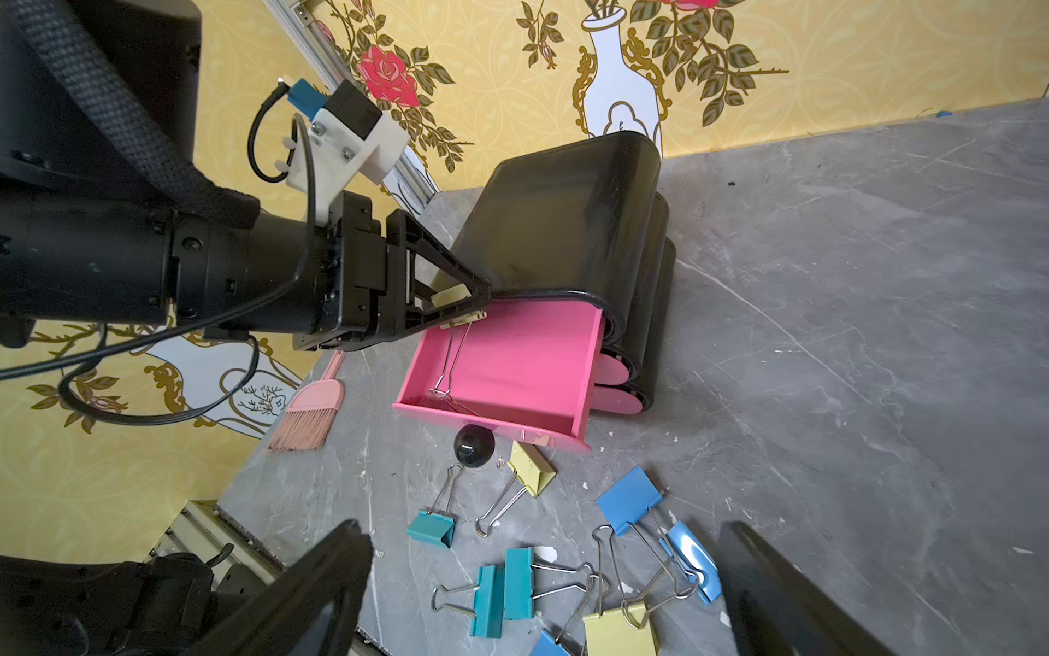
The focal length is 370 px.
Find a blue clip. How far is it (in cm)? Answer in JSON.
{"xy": [628, 499], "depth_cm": 32.8}
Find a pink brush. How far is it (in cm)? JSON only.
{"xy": [304, 427], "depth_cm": 57.6}
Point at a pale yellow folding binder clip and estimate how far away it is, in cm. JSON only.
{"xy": [530, 466], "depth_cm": 38.0}
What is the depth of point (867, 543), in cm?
26.7
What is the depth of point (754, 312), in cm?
40.2
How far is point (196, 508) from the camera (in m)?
0.570
